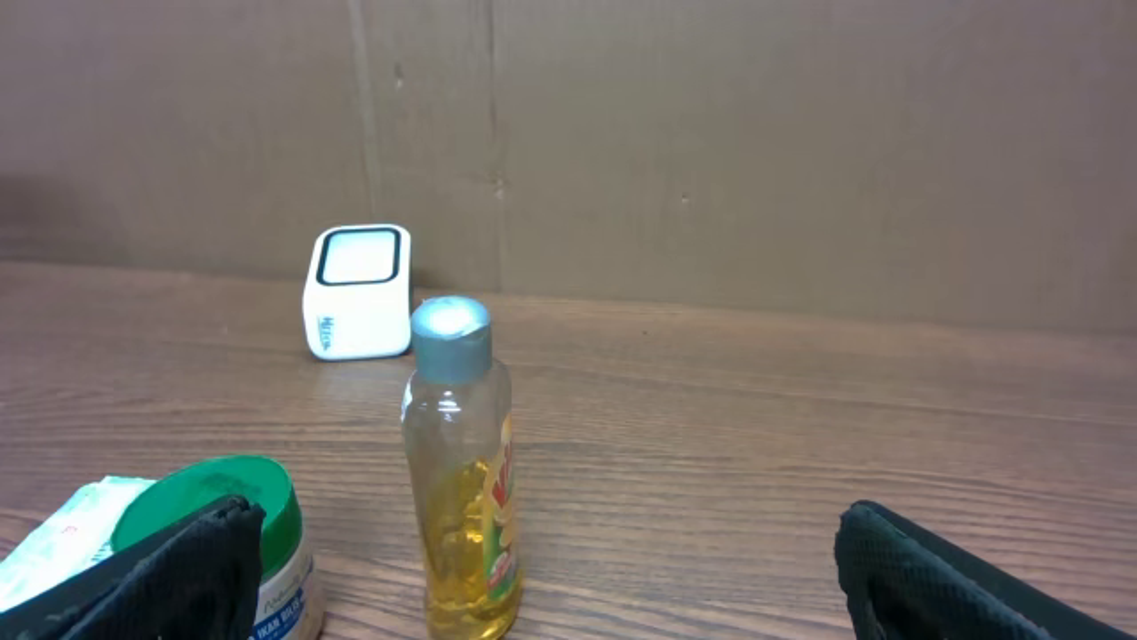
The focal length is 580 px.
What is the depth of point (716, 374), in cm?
49.8
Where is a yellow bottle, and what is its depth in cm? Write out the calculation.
Position in the image: (455, 399)
Opposite edges: (411, 471), (512, 465)
Span in pixels = √((512 − 411)² + (471 − 465)²) = 101 px
Real span ≈ 4.2 cm
Distance from the camera = focal length × real span ÷ span in pixels = 580 × 4.2 ÷ 101 = 24.1 cm
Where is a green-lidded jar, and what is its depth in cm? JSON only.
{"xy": [251, 477], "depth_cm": 25.3}
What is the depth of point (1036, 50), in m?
0.482
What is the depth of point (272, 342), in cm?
54.4
